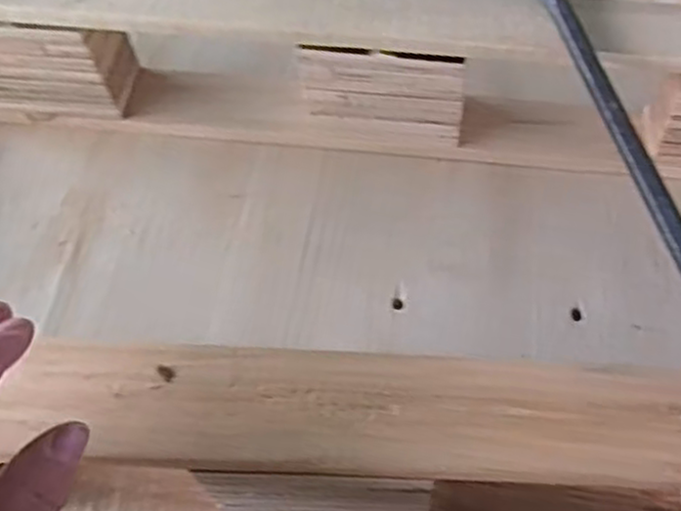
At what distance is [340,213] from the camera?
1.891ft

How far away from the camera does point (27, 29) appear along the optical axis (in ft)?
1.861

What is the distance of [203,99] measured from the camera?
2.157 feet

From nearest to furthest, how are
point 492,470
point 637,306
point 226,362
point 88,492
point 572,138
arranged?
point 492,470
point 226,362
point 88,492
point 637,306
point 572,138

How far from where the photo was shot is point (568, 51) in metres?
0.478

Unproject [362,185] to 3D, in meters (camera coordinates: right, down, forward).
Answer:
(0.019, -0.056, 0.590)

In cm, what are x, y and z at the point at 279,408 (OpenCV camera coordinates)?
(-2.9, 7.5, 36.4)

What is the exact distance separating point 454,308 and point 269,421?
0.662 ft

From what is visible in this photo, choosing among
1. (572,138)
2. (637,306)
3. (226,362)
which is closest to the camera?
(226,362)

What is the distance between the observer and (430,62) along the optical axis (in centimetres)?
52.2

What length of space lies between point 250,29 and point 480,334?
263 mm

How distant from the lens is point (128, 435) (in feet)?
1.193

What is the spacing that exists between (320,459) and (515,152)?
0.351 m

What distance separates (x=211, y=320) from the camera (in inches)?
20.97

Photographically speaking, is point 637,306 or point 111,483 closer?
point 111,483

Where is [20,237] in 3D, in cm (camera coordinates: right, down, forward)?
(-23.8, -1.3, 59.2)

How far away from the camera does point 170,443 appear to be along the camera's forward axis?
1.179ft

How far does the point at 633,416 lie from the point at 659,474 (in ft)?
0.095

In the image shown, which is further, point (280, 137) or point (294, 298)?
point (280, 137)

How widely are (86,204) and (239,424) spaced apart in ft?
1.021

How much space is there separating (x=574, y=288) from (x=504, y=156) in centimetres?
13.8

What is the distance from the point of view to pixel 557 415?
34.7cm

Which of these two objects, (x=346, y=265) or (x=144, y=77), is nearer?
(x=346, y=265)
